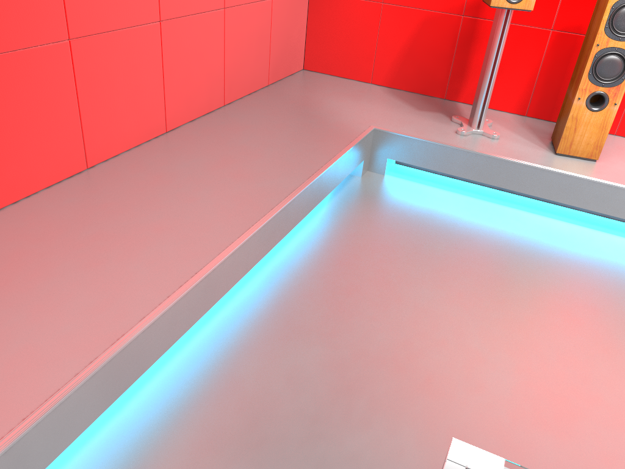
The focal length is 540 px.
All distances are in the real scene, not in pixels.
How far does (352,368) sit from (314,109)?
176cm

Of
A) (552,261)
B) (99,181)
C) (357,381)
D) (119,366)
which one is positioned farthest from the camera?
(552,261)

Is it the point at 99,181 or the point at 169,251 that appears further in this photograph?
the point at 99,181

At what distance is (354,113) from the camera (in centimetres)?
305

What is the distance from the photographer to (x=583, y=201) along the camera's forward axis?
2.59 metres

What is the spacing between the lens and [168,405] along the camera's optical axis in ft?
4.99

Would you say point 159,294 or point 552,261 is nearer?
point 159,294

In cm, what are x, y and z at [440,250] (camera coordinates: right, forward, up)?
(56, 236, -7)

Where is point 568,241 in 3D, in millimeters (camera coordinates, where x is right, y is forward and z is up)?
(1193, 2521, -33)

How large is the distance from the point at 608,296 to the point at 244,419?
5.09 feet

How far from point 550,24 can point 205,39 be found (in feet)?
6.20

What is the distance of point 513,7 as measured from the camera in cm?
257

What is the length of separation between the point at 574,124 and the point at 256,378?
204 cm

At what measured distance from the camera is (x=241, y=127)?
8.90ft

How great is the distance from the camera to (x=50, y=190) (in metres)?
2.00

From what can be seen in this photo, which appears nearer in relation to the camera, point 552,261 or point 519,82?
point 552,261

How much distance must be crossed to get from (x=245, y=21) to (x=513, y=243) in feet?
5.91

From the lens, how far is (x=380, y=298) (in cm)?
202

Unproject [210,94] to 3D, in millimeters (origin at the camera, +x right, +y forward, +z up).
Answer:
(-531, 2809, 724)

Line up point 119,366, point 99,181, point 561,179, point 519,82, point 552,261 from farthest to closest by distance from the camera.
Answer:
point 519,82 > point 561,179 > point 552,261 > point 99,181 > point 119,366

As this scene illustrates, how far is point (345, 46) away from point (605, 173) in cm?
179

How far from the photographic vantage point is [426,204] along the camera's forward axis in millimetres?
2714

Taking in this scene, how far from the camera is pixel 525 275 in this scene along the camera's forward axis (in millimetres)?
2244
